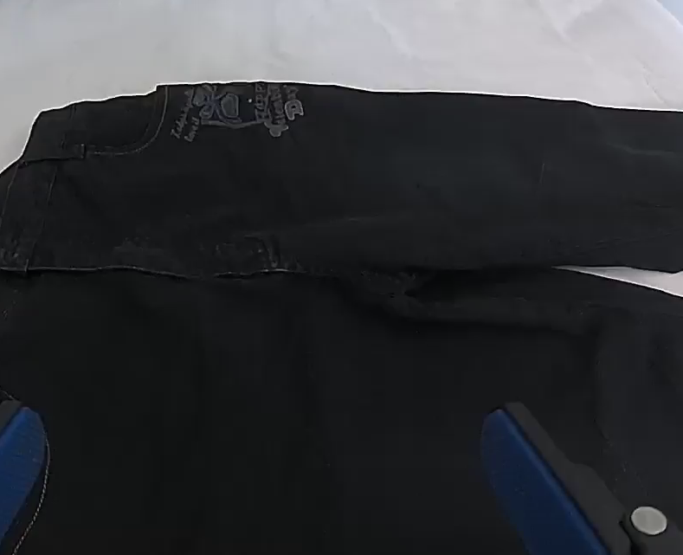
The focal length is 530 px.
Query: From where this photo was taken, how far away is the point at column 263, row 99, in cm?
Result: 39.4 centimeters.
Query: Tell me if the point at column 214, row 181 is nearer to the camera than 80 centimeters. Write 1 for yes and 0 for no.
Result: 1
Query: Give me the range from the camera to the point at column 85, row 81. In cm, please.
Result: The camera is 49.3 centimeters from the point at column 85, row 81.
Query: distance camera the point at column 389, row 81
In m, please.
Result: Depth: 0.502 meters.
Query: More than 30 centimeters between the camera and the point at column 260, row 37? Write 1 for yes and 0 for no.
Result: 1
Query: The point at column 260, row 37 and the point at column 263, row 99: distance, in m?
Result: Approximately 0.207 meters.
